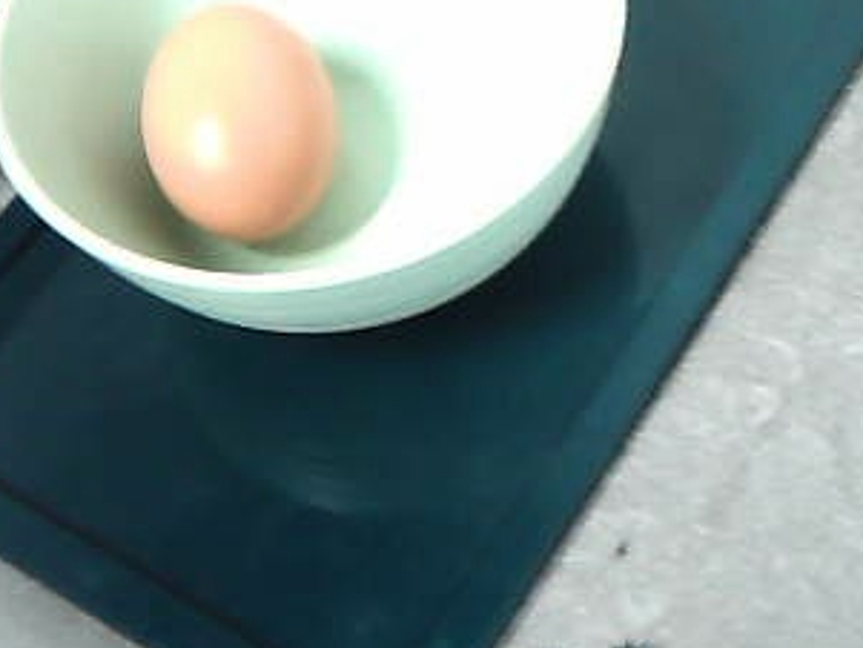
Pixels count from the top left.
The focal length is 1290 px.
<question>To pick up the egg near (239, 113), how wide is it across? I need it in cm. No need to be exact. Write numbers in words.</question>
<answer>Four centimetres</answer>
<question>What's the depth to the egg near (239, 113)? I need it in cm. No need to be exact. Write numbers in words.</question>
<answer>Twenty-eight centimetres</answer>
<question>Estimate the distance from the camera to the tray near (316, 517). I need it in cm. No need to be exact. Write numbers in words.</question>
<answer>Twenty-eight centimetres</answer>
